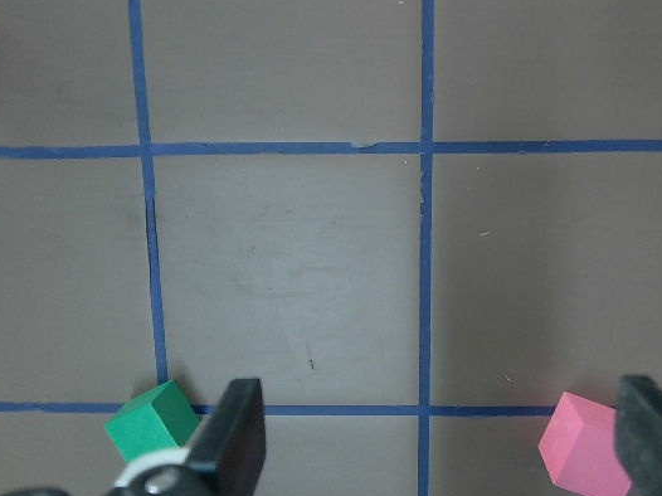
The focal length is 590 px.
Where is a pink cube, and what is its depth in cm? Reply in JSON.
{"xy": [585, 450], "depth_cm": 46.8}
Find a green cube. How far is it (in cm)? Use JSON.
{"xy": [152, 418], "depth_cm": 48.3}
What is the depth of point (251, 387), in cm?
13.7
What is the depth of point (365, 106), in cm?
48.9
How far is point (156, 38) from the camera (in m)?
0.482
